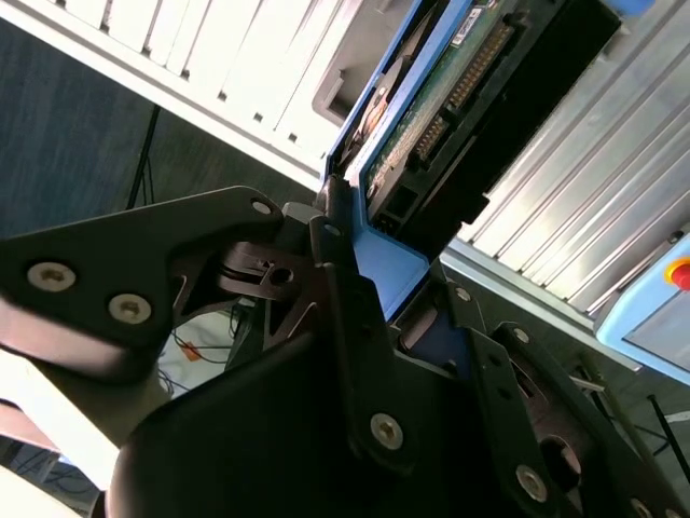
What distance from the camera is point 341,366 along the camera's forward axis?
0.242 feet

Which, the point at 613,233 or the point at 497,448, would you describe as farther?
the point at 613,233

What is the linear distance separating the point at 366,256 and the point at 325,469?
2.92 inches

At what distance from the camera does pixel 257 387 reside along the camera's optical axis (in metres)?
0.069

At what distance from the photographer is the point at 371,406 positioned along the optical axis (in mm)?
69

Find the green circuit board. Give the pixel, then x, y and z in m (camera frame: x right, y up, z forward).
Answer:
[432,119], at (0.024, 0.037, 0.116)

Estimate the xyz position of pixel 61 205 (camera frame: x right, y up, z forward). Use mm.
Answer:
(-917, 165, 1375)

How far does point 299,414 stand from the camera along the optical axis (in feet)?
0.225

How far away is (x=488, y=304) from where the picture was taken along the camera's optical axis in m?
1.541

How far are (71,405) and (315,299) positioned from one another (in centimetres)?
4.8

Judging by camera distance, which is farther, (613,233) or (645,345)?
(645,345)

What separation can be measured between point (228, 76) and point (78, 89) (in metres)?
1.036

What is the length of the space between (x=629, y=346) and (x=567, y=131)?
289mm

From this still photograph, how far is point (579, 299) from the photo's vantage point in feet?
1.782

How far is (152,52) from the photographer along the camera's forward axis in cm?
40.4

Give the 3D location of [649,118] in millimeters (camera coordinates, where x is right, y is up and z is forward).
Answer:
(310, 140, 427)

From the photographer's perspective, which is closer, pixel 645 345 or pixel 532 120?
pixel 532 120

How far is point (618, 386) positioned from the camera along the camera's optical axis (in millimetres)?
1725
